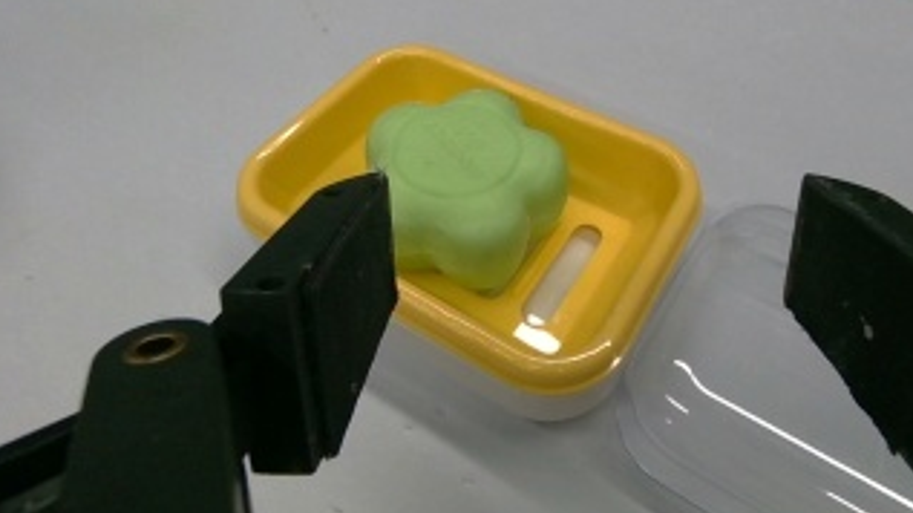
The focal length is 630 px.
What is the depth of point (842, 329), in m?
0.086
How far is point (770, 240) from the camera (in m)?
0.219
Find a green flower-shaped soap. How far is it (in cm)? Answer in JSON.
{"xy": [476, 171], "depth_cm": 18.0}
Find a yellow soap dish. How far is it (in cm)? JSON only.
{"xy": [600, 243], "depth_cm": 20.9}
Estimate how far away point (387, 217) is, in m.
0.093
